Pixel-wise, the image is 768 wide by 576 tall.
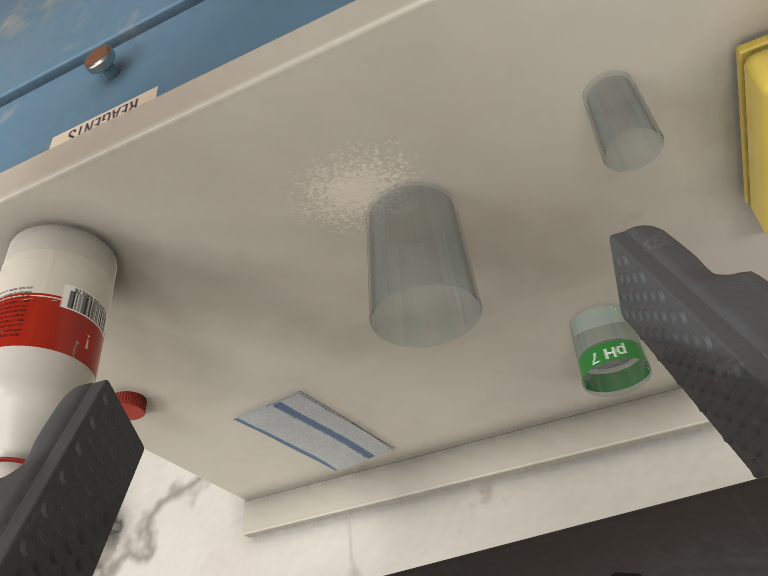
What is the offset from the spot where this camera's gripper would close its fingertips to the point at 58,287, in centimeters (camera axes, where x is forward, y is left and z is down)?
(34.2, 22.7, -1.3)

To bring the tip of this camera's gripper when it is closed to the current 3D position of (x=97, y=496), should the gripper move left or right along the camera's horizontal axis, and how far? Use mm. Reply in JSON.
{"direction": "left", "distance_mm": 51}

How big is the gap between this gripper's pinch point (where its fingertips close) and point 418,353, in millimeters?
573

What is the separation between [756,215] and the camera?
1.768 feet

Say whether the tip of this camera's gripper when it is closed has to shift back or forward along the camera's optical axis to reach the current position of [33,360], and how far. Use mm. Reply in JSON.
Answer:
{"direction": "forward", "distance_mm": 304}

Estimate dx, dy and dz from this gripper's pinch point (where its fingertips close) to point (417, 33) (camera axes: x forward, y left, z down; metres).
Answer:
(0.271, -0.024, -0.168)

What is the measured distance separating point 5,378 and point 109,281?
0.385ft

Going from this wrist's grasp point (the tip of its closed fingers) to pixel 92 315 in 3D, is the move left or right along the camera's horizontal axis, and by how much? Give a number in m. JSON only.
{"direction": "left", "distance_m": 0.208}

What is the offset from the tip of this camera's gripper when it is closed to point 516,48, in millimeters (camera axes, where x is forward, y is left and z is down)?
(285, -87, -164)

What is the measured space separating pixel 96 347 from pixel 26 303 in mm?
56

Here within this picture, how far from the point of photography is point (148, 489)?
3.688 ft

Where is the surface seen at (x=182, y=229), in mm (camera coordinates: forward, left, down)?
(545, 158, -46)

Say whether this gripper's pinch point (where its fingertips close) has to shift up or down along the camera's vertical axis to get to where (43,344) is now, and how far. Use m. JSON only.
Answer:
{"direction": "down", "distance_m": 0.025}

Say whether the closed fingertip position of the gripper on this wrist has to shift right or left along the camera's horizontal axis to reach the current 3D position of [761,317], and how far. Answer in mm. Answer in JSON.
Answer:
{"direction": "right", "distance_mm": 60}

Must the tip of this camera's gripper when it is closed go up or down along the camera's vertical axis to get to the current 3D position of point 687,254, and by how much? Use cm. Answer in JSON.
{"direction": "up", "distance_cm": 1.9}

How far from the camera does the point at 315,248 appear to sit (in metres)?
0.58

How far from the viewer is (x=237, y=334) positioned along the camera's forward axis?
66.8 cm

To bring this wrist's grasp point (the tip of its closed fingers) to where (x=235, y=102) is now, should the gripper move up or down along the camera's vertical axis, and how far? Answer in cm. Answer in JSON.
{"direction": "up", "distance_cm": 13.4}

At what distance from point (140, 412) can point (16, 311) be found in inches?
11.50

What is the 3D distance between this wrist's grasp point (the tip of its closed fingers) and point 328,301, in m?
0.49
